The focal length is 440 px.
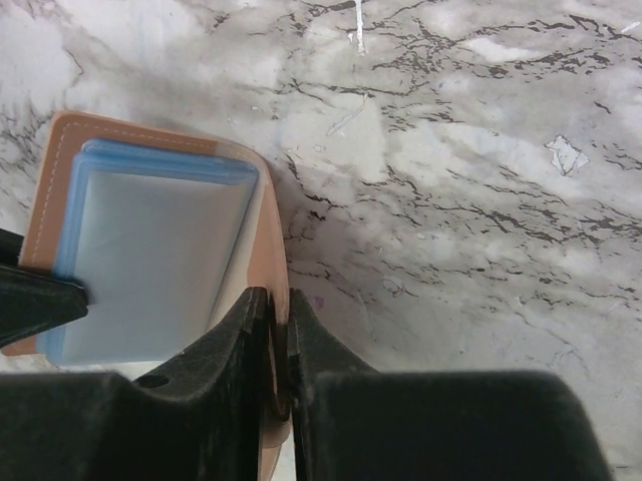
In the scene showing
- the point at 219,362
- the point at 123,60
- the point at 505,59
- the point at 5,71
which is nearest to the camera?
the point at 219,362

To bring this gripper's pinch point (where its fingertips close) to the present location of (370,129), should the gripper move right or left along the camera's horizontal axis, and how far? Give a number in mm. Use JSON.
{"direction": "right", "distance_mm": 32}

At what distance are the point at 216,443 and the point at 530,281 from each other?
116 millimetres

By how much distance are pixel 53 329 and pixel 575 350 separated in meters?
0.184

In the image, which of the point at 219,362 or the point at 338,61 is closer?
the point at 219,362

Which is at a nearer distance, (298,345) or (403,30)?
(298,345)

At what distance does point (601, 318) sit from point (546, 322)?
1.5 centimetres

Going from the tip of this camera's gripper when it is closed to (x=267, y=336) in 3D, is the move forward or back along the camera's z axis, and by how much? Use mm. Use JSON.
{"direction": "back", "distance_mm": 20}

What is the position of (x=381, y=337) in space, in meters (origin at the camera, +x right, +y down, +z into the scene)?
(0.023, 0.037, 0.170)

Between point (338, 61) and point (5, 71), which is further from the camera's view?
point (5, 71)

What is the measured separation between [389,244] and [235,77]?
3.48 inches

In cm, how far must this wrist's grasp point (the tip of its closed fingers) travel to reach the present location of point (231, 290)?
5.2

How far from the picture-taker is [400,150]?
0.495 feet

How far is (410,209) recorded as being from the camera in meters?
0.154

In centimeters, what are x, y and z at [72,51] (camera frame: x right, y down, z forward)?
(-12.0, -9.1, 20.1)

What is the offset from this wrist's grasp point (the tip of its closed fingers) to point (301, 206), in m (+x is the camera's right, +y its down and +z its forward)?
(0.007, -0.033, 0.023)

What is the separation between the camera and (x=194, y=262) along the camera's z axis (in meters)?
0.178

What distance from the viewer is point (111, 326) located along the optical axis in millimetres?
172

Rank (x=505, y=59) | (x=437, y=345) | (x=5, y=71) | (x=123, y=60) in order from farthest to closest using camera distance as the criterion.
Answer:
(x=5, y=71), (x=123, y=60), (x=437, y=345), (x=505, y=59)

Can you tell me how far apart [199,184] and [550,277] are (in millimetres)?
125

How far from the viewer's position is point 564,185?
0.134m

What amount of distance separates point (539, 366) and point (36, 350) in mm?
184

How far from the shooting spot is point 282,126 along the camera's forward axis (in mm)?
166

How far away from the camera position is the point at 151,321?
0.183m

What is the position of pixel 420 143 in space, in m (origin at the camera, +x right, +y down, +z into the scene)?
(0.033, -0.032, 0.148)

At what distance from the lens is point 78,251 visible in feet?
0.490

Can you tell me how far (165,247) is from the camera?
0.548 feet
